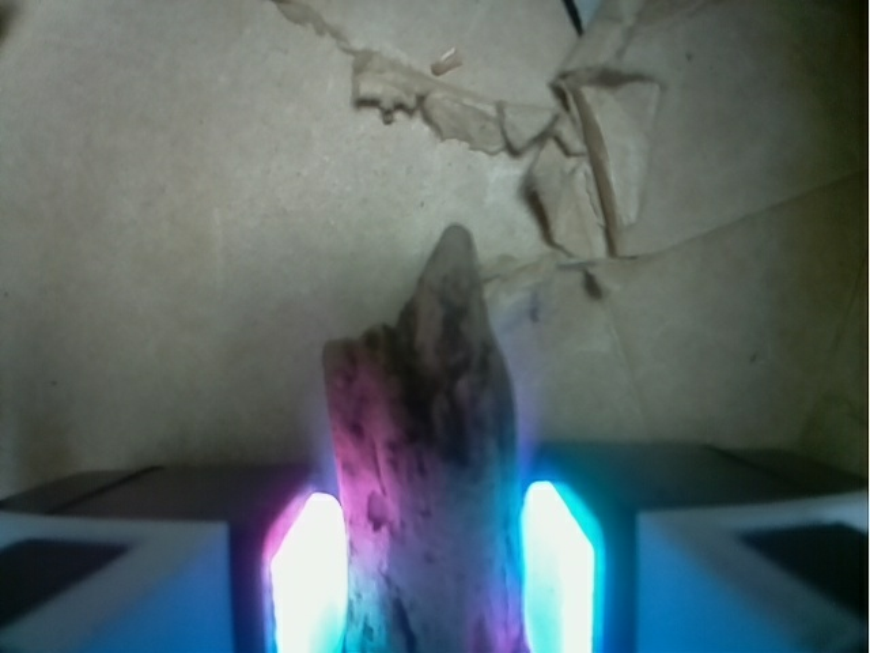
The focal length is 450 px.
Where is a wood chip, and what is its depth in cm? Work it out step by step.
Position in the image: (424, 448)
Endpoints: (334, 451), (515, 437)
Apparent span = √((515 − 334)² + (451 − 437)²) = 182 px
Real span ≈ 2.5 cm
Depth = focal length × real span ÷ apparent span = 450 × 2.5 ÷ 182 = 6.2 cm
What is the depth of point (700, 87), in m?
0.06
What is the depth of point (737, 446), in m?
0.06
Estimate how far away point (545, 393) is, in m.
0.06
